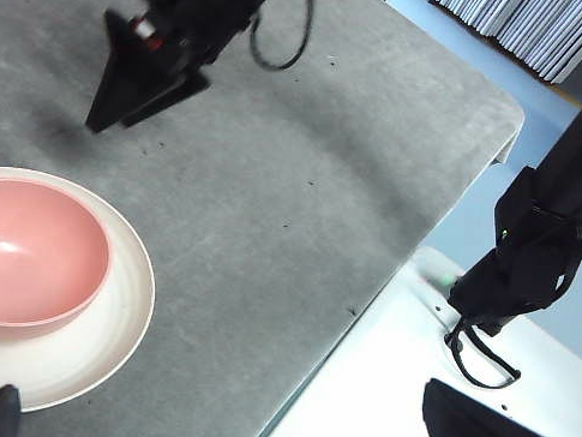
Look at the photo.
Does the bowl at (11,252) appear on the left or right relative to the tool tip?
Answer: Left, that's it.
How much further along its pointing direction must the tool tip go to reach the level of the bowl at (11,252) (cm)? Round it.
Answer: I'd say 28 cm.
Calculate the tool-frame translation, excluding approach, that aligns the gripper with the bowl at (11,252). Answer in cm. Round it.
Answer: The gripper should go 16 cm left and 6 cm down.
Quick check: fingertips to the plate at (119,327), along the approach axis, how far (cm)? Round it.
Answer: That'd be 26 cm.
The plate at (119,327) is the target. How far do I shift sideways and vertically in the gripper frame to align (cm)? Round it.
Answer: Shift 8 cm left and 11 cm down.
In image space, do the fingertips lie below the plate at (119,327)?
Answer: Yes.
